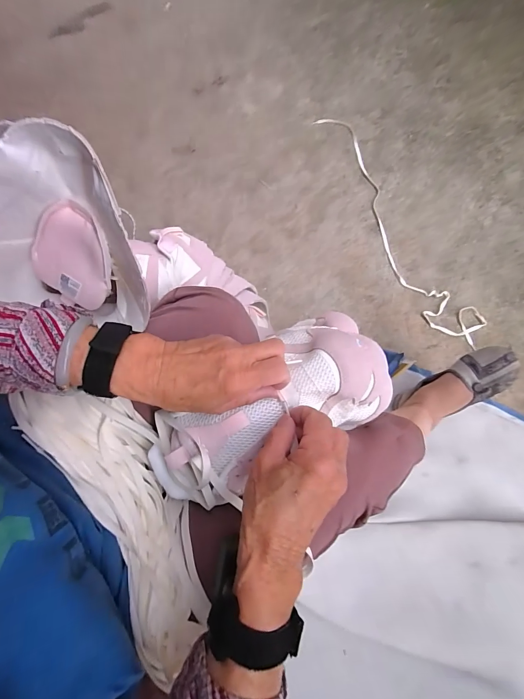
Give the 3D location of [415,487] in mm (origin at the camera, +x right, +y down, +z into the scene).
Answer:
(310, 281, 677)

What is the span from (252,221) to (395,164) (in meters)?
0.40

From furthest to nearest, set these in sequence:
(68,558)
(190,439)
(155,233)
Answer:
(155,233) > (190,439) > (68,558)

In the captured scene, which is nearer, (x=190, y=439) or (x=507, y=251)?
(x=190, y=439)

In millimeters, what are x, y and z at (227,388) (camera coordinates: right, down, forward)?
(-28, 31, 259)

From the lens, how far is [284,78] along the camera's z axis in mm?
904

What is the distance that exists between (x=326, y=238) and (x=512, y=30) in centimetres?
85.0

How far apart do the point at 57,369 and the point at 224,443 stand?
15.3cm

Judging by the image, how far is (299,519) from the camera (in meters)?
0.23

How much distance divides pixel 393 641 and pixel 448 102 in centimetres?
123.8

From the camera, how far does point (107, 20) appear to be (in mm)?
1019

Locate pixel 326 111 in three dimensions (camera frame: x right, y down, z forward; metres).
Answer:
(0.168, -0.627, 0.864)

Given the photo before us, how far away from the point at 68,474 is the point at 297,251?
66.8 cm

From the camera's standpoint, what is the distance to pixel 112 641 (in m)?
0.22

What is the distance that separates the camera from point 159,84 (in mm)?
932

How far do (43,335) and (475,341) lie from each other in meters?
0.83

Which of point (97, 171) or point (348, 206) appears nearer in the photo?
point (97, 171)

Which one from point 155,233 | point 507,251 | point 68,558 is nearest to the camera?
point 68,558

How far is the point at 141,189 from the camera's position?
801 mm

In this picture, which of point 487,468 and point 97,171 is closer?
point 97,171

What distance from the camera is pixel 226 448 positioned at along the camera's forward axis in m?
0.30

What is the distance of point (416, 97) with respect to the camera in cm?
88.3

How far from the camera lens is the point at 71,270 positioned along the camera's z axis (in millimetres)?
347
